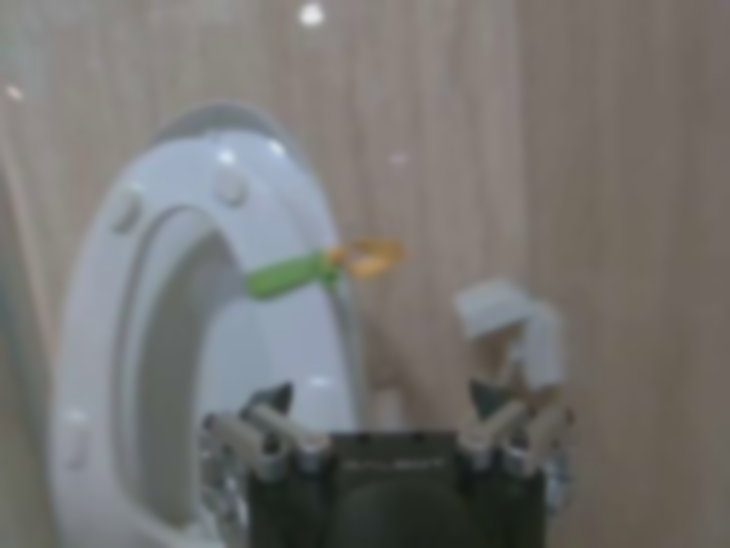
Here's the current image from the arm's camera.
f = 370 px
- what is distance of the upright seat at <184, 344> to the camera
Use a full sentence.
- The upright seat at <184, 344> appears at a camera distance of 19.6 inches.
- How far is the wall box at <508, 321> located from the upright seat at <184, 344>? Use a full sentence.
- The vector from the wall box at <508, 321> to the upright seat at <184, 344> has a length of 19.2 inches.
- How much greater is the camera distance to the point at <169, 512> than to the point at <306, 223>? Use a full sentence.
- Along the optical axis, the point at <169, 512> is offset behind the point at <306, 223> by 3.4 inches.
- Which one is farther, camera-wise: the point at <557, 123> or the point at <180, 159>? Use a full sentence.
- For the point at <557, 123> versus the point at <180, 159>, the deeper object is the point at <557, 123>.
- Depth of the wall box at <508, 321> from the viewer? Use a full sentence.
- Seen from the camera, the wall box at <508, 321> lies at a depth of 23.7 inches.
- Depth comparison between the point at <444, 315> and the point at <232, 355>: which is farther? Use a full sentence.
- Looking at the point at <444, 315> and the point at <232, 355>, the one further back is the point at <444, 315>.
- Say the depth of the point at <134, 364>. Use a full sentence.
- The distance between the lens and the point at <134, 364> is 17.7 inches.
